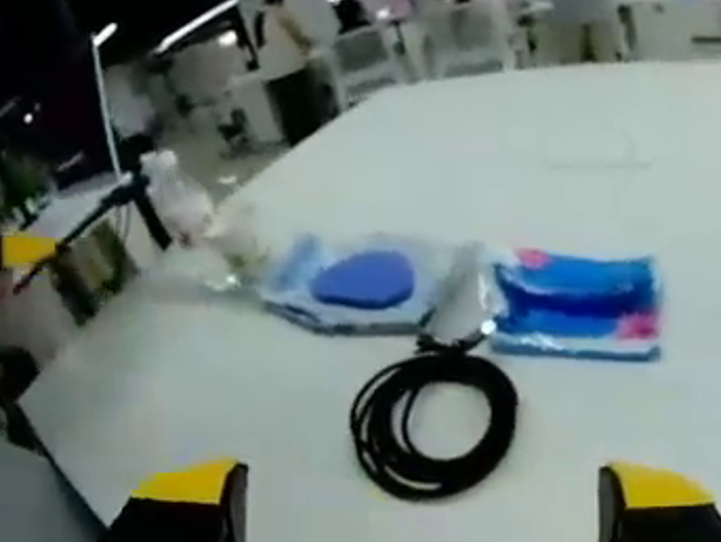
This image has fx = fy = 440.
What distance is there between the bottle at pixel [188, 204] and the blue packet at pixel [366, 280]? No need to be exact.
23 cm
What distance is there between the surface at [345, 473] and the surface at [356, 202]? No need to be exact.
41 cm
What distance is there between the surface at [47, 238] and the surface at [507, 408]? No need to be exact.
38 cm
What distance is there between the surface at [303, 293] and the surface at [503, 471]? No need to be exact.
27 cm
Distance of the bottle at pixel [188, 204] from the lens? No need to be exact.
48 cm
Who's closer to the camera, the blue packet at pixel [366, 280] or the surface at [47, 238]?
the surface at [47, 238]
